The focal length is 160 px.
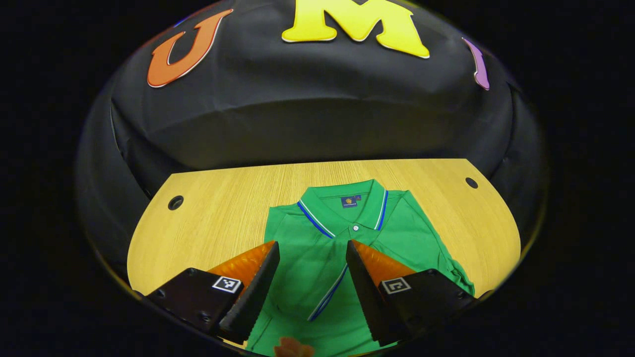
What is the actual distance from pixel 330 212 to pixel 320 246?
0.07 meters

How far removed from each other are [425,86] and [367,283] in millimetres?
418

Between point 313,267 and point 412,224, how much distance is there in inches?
6.86

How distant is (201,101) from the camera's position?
244 mm

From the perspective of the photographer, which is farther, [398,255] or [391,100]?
[391,100]

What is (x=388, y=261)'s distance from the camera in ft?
0.32

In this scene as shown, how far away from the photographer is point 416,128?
1.069ft

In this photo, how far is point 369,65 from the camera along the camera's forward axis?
0.21 metres

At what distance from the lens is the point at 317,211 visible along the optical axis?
251mm

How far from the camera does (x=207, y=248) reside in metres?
0.19

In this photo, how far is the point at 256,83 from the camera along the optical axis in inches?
9.48

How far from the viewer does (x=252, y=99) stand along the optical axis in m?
0.26

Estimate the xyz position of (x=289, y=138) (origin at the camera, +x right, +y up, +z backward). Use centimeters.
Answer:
(-6.0, 10.7, -33.7)

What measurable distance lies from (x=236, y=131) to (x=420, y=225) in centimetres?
42.5

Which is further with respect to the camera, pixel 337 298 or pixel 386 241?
pixel 386 241

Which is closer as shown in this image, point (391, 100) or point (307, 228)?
point (307, 228)

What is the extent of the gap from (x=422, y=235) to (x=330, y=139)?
286 mm

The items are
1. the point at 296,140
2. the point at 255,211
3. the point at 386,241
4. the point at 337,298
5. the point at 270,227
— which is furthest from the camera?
the point at 296,140

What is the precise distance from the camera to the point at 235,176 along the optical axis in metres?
0.34

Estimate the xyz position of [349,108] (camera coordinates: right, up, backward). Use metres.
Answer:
(0.067, 0.167, -0.288)

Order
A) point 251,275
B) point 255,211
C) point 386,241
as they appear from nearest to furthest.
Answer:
point 251,275, point 386,241, point 255,211

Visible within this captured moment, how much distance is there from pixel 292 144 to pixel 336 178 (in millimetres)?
133

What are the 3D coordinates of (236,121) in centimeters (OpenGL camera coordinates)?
(-17.5, 14.8, -29.2)
